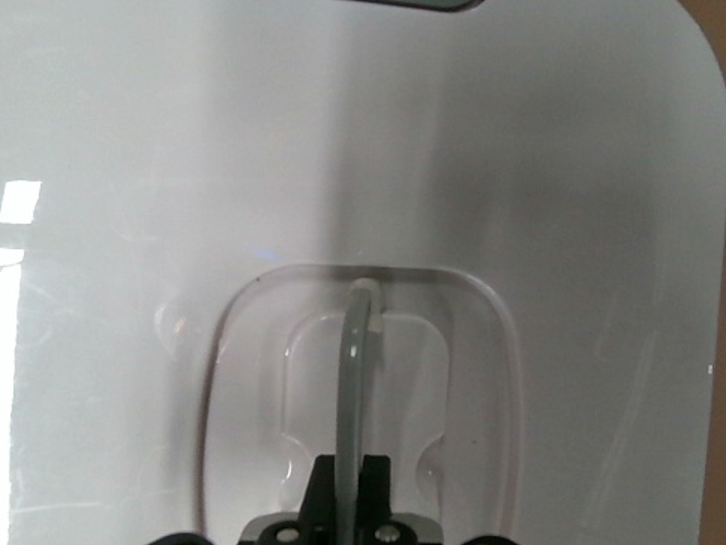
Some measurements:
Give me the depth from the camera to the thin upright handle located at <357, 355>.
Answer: 16.7cm.
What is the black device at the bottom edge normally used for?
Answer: It is a gripper, normally used to grasp and hold objects.
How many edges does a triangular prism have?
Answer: Nine edges
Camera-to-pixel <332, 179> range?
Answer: 20.9cm.
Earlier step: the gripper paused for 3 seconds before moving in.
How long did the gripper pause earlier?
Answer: 3 seconds
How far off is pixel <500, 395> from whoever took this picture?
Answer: 23.1cm.
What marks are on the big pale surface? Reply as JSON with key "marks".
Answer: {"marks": "faint scratches and scuffs"}
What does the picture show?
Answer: A glossy whitish panel with a rounded recess, a thin grey bar running down over it, and part of a black gripper at the bottom.
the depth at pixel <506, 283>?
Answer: 22.7cm.
